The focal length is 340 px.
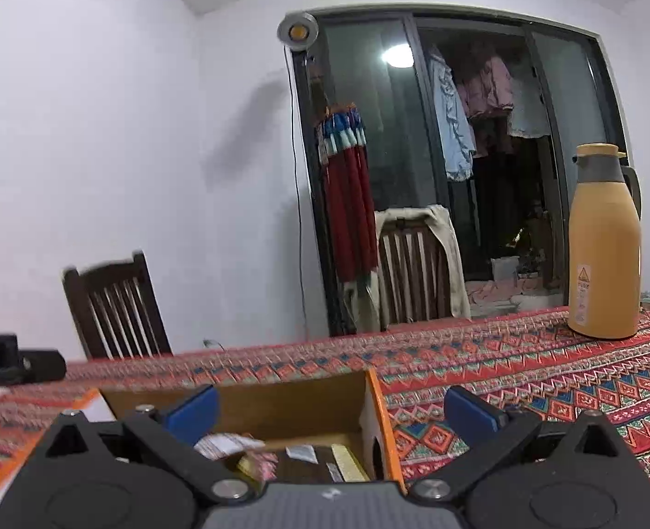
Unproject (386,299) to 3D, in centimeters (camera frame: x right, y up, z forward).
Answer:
(28.3, -16.0, 156.7)

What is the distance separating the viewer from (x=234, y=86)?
1.81 m

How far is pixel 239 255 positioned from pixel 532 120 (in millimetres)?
2514

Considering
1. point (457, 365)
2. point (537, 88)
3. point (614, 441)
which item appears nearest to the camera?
point (614, 441)

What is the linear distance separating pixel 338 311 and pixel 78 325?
1.29 m

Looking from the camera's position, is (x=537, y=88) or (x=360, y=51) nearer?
(x=360, y=51)

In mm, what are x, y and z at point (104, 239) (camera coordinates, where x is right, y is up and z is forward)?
(-732, 106, 980)

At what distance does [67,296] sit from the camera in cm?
76.7

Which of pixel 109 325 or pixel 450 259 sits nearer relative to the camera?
pixel 109 325

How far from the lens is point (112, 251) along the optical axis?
3.336ft

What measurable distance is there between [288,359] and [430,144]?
5.758ft

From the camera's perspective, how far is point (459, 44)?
227.3cm

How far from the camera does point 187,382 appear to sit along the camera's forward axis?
506 mm

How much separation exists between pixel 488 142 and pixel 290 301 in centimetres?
240.5

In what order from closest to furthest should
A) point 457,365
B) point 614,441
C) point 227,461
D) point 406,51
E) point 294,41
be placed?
point 614,441 < point 227,461 < point 457,365 < point 294,41 < point 406,51

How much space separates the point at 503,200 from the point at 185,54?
3225mm

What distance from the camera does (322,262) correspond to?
5.973 ft

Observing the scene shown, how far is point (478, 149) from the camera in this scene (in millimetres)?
2883

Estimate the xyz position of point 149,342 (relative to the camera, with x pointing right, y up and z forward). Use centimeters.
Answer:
(-62.9, -26.2, 109.5)

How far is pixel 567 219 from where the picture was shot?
6.114ft

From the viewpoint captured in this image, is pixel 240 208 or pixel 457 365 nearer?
pixel 457 365

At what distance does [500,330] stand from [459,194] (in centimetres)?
285.6

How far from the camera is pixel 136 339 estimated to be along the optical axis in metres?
1.02
